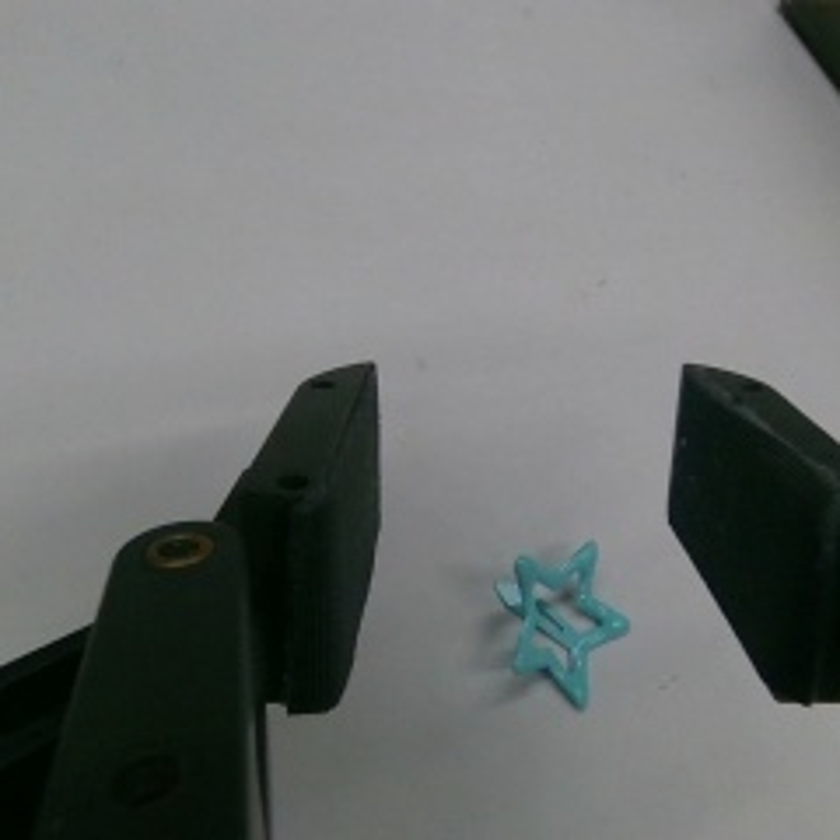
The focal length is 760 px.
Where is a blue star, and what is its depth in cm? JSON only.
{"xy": [540, 617], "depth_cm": 14.0}
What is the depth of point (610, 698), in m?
0.138
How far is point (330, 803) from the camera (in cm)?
11.9
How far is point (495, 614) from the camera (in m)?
0.141
